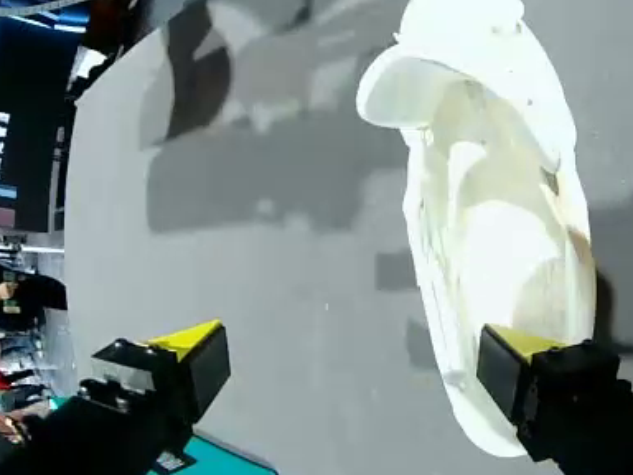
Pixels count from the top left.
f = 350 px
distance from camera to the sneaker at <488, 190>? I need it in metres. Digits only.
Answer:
0.125
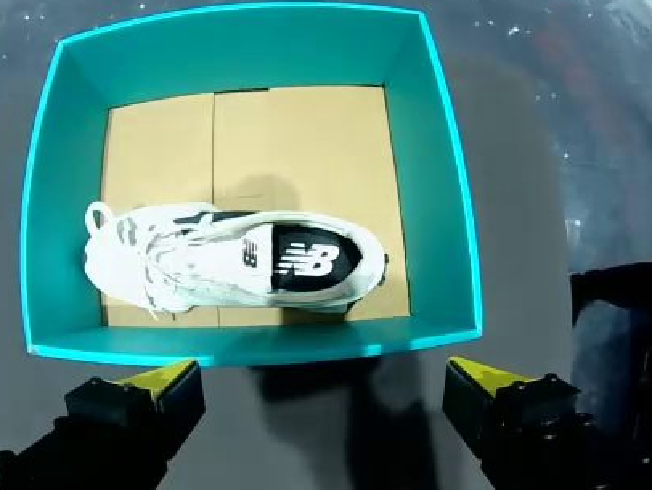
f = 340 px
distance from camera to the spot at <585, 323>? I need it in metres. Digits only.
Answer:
1.283
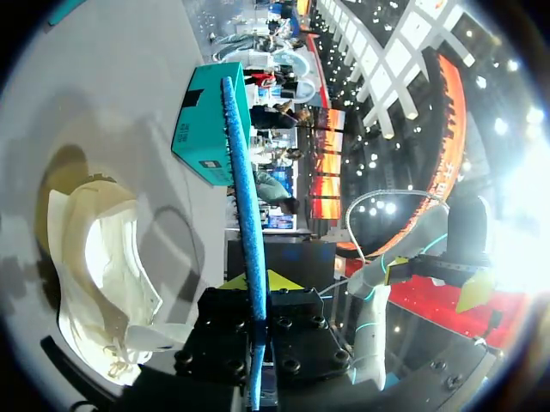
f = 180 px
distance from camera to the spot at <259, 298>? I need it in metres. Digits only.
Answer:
0.064
